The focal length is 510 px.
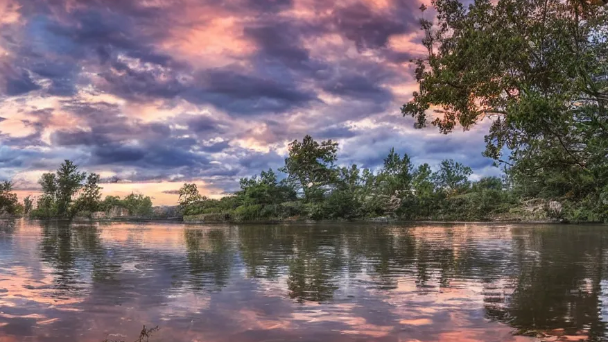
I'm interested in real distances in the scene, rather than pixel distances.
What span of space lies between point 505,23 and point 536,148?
3.88 metres

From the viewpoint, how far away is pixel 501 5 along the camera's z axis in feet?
48.8

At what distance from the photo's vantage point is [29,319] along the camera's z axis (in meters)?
9.46

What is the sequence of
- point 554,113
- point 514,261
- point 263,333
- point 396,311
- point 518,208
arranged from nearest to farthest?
point 263,333 < point 396,311 < point 554,113 < point 514,261 < point 518,208

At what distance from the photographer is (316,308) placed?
1038cm

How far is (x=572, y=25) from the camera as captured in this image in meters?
14.0

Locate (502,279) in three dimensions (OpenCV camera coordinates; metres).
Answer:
(5.58, 3.04, 14.16)

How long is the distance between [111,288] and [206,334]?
5424mm

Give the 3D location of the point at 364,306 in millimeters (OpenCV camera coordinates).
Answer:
(1249, 2810, 10465)

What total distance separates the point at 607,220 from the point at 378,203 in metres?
31.2

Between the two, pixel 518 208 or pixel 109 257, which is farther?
pixel 518 208

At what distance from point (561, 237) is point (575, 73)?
24.3m

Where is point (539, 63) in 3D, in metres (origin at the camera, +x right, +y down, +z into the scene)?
(6.66, -3.04, 14.33)

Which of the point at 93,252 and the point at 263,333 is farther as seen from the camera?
the point at 93,252

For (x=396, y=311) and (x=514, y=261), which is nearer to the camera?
(x=396, y=311)

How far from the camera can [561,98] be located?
12.4 metres

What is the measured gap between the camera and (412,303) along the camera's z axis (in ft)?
35.4

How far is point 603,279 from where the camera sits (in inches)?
551

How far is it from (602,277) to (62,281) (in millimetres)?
15083

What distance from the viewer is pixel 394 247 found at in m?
25.5

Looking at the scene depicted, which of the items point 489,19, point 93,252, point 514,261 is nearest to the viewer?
point 489,19

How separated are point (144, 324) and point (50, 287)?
521 centimetres

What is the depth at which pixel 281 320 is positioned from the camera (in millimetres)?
9310
